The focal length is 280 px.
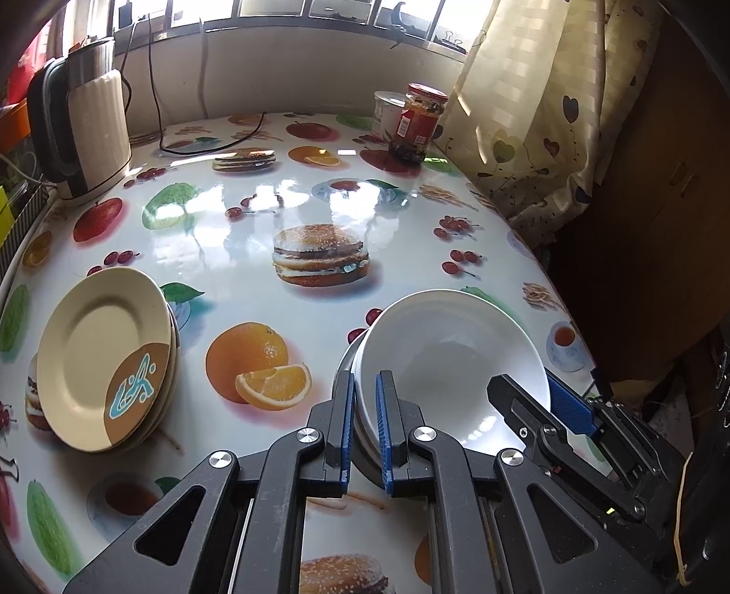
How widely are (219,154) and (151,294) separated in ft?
0.94

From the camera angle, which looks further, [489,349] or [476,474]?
[489,349]

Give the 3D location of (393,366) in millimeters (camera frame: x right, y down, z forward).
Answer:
(14, 35, 139)

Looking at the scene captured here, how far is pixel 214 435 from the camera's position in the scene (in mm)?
155

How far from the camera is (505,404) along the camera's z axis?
12.3 centimetres

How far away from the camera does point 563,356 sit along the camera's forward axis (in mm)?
267

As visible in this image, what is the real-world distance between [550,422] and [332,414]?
9.4cm

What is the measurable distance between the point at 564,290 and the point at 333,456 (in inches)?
40.29

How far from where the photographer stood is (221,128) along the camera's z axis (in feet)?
1.31

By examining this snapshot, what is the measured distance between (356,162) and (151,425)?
0.41m

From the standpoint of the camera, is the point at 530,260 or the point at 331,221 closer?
the point at 331,221

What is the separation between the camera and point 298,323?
22.0 centimetres

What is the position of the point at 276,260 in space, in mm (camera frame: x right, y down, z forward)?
(-82, -34, 251)

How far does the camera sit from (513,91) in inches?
15.50

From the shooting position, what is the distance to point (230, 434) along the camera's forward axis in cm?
15.9

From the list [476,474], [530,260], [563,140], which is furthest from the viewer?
[563,140]

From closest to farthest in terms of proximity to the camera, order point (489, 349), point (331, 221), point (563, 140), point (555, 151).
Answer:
1. point (489, 349)
2. point (331, 221)
3. point (563, 140)
4. point (555, 151)

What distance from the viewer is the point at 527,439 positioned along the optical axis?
0.10 meters

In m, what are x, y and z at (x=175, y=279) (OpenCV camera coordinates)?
(-0.171, -0.017, 0.213)

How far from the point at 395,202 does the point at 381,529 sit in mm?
347

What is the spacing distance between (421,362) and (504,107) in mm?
567

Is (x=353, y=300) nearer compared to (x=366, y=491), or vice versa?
(x=366, y=491)

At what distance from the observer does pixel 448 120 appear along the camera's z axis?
520 millimetres
